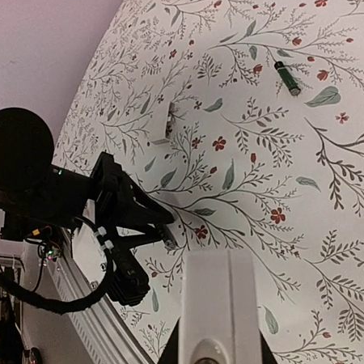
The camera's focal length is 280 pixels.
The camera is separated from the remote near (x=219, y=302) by 0.064 m.
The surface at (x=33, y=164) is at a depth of 0.164 m.
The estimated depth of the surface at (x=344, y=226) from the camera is 0.185 m.
